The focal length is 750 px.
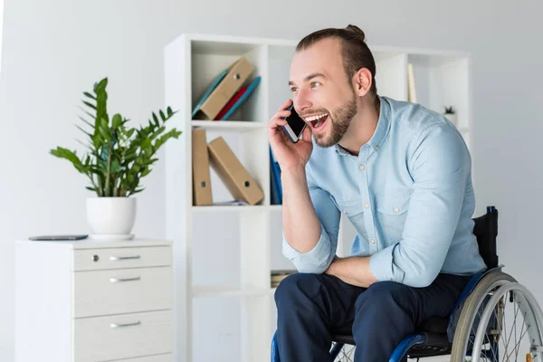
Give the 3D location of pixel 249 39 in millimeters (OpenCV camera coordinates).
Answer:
(-94, -600, 3182)

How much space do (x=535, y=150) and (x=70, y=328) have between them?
10.9 feet

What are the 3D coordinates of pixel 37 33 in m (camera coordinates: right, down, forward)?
(-1.14, -0.72, 3.66)

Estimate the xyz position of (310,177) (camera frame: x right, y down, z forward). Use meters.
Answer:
(0.11, -0.01, 2.11)

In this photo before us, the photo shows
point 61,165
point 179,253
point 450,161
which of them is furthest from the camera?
point 61,165

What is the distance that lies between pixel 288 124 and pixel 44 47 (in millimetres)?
2075

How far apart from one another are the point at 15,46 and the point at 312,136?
2111 mm

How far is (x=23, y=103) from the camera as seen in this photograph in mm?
3619

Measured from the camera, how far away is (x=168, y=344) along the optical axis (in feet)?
9.50

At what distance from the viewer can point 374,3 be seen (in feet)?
14.7

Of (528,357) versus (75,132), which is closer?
(528,357)

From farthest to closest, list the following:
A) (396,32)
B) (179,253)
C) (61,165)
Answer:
(396,32) → (61,165) → (179,253)

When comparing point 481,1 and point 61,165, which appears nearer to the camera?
point 61,165

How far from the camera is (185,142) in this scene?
3.07 m

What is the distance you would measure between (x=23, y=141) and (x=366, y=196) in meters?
2.18

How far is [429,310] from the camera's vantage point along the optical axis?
6.04 feet

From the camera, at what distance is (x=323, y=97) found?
77.6 inches

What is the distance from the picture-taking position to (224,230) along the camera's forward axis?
13.4 ft

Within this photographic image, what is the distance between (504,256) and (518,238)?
15 centimetres

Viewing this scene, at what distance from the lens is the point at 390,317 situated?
1.74 metres

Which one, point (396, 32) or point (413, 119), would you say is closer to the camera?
point (413, 119)

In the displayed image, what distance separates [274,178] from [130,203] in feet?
2.10

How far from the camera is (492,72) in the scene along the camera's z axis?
4805mm
